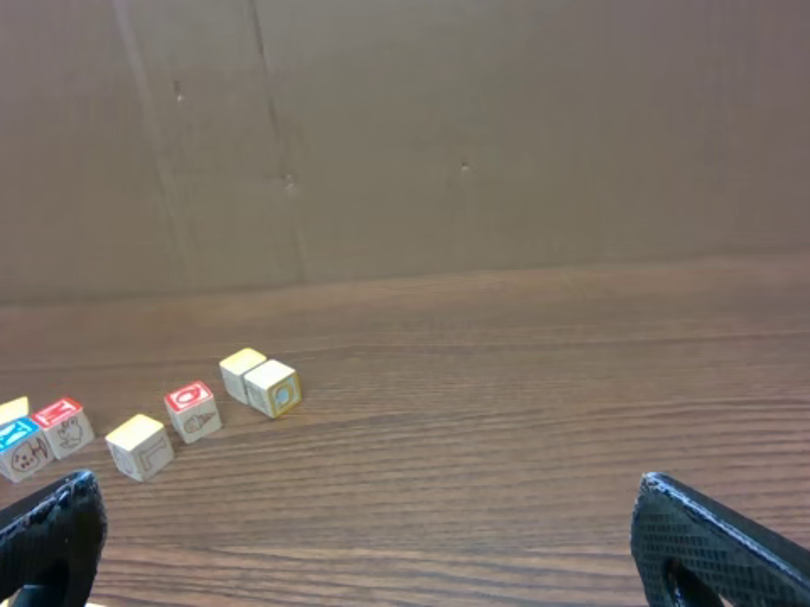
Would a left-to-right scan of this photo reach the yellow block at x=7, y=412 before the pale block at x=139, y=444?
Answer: Yes
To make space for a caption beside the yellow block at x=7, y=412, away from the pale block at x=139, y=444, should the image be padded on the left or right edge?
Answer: Left
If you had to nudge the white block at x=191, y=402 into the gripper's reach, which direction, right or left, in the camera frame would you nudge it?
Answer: Right
